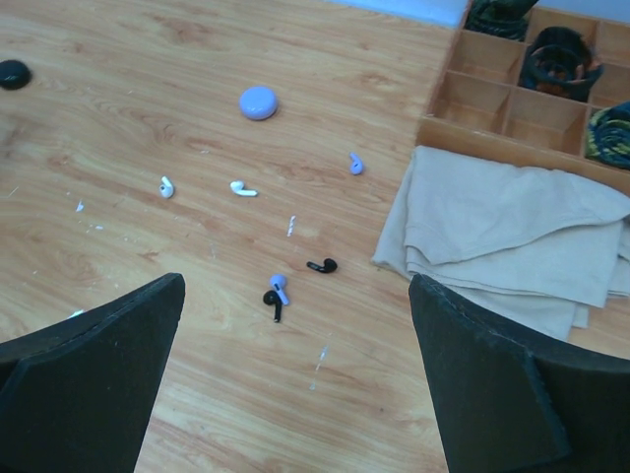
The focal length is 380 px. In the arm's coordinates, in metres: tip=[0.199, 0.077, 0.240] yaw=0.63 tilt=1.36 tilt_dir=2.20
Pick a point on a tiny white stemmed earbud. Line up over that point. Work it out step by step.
Tiny white stemmed earbud: at (237, 186)
Going straight down, the gripper lands at: (310, 375)
Error right in the picture ≈ -0.085 m
Error up in the picture ≈ 0.209 m
Picture right, in the arm's axes = (cos(yaw), sin(yaw)) = (cos(0.63), sin(0.63)) = (0.808, 0.589)
Picture up, in the arm's axes = (-sin(yaw), cos(yaw)) = (-0.589, 0.808)
Move = error right × picture right + error up × picture up = -0.085 × (0.808, 0.589) + 0.209 × (-0.589, 0.808) = (-0.192, 0.119) m
Goal = tip + move = (0.199, 0.077) + (-0.192, 0.119) = (0.007, 0.196) m
Distance to move = √((-0.192)² + 0.119²) = 0.226 m
Lined up to begin with (within 0.02 m)? 0.226 ≥ 0.02, so no
